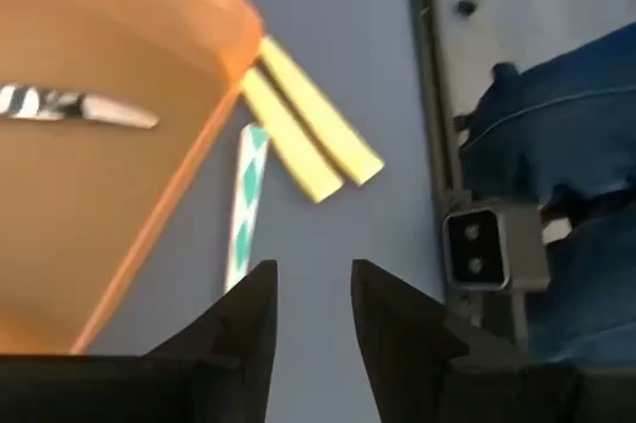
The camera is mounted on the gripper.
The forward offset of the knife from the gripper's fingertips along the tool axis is 12 cm.
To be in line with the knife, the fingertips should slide 15 cm to the left.
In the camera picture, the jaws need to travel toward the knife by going up.
